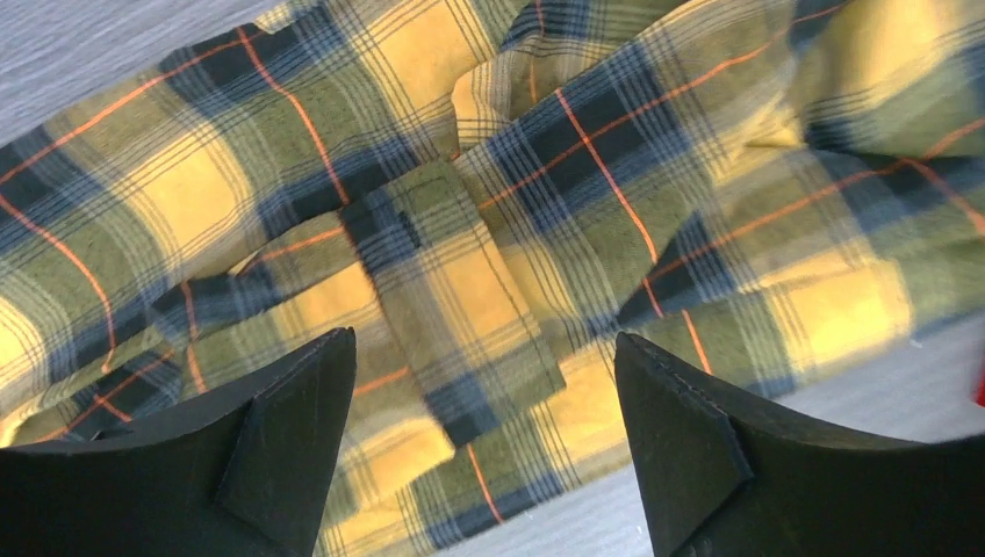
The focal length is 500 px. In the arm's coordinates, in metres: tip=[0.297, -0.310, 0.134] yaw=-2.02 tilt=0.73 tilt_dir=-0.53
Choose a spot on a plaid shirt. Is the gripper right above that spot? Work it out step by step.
Plaid shirt: pixel (330, 226)
Going straight down, the gripper lands at: (475, 302)
Error right in the image ≈ -0.062 m
Error up in the image ≈ 0.031 m
Image right, in the arm's axes = (cos(yaw), sin(yaw)) = (cos(-2.02), sin(-2.02)) = (-0.434, -0.901)
Image up, in the arm's axes = (-sin(yaw), cos(yaw)) = (0.901, -0.434)
Move = error right * image right + error up * image up = -0.062 * (-0.434, -0.901) + 0.031 * (0.901, -0.434) = (0.055, 0.042) m
Target = tip + move = (0.297, -0.310) + (0.055, 0.042) = (0.352, -0.268) m
Distance to move = sqrt(0.055^2 + 0.042^2) = 0.069 m
Lined up (within 0.02 m)? 0.069 >= 0.02, so no
